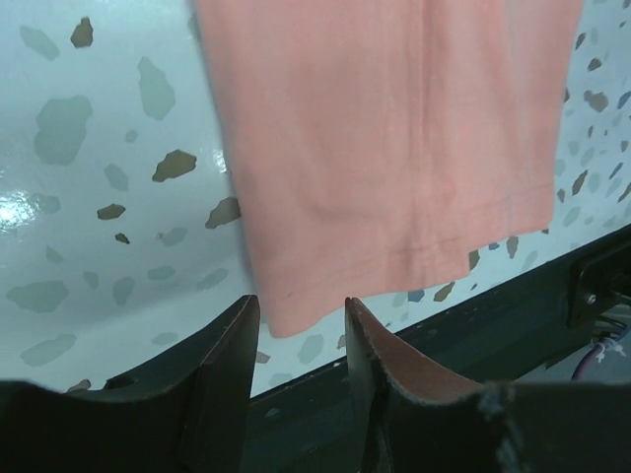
* **required lateral move for the pink cloth at 390,125:** right
* **the pink cloth at 390,125 forward offset from the fingertips along the gripper's axis (centimetres):** 9.6
